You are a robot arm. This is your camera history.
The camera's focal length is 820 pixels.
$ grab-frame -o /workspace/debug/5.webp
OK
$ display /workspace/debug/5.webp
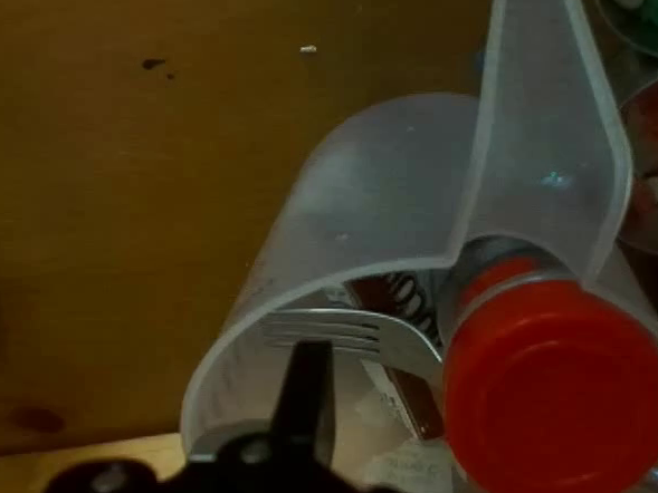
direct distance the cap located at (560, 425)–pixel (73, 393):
27.5 cm
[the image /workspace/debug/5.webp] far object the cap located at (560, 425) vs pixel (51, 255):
pixel (51, 255)
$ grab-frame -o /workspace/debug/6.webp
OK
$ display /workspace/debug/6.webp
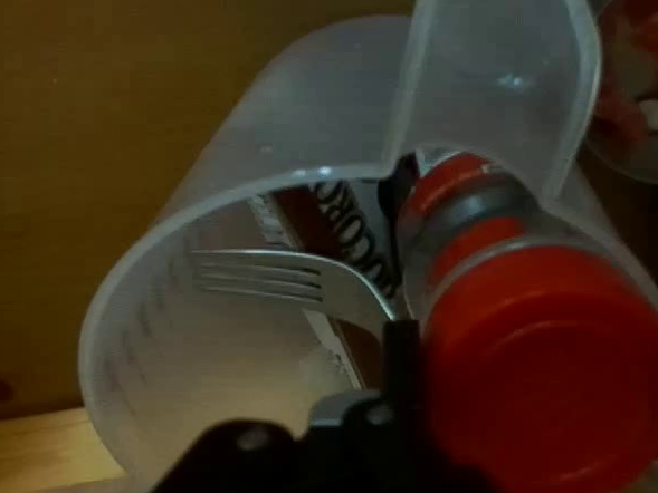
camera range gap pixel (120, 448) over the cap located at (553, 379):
6.5 cm
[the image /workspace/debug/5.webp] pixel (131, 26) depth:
28.6 cm
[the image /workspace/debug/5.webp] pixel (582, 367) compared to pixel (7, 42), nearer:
pixel (582, 367)
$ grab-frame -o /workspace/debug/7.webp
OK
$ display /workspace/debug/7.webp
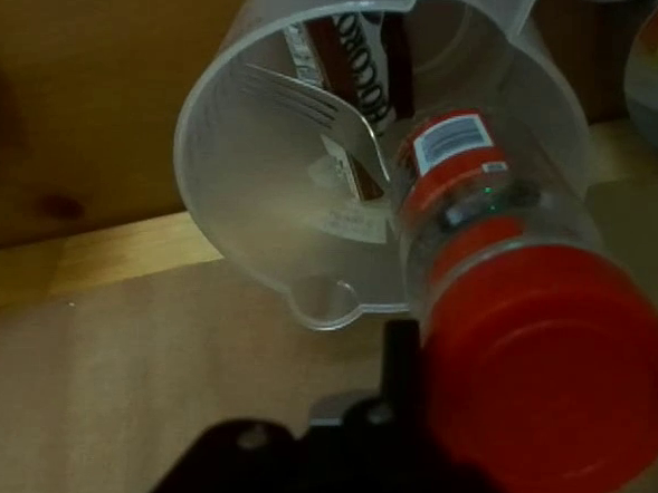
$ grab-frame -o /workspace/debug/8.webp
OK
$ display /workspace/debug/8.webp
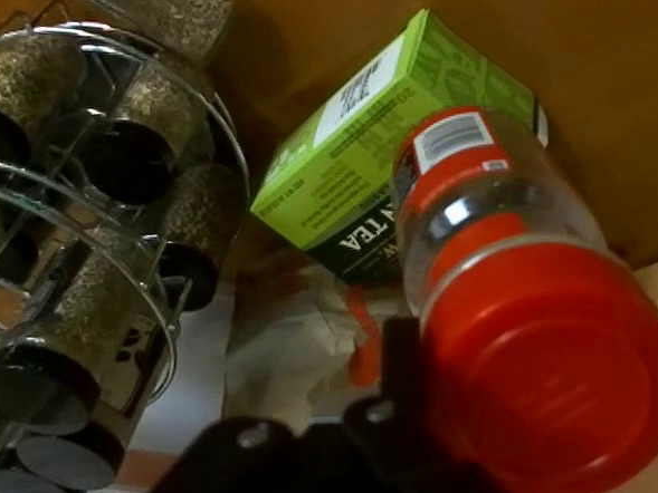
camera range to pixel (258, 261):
59.7 cm
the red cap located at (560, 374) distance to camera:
14.5 cm
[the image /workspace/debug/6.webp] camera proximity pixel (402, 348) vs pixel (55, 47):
pixel (402, 348)
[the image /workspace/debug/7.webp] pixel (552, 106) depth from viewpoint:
27.2 cm
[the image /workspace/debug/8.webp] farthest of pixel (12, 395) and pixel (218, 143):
pixel (218, 143)
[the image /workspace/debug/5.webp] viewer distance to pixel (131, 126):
30.9 cm
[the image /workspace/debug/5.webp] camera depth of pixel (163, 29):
28.6 cm
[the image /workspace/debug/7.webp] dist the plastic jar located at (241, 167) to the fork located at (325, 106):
4.2 cm
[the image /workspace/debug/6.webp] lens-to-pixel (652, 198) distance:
28.5 cm
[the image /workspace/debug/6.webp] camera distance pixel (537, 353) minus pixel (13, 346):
-22.2 cm
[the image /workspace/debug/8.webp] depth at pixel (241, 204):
53.0 cm
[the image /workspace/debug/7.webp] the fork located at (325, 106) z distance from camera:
32.5 cm
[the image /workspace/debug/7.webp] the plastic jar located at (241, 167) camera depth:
31.7 cm
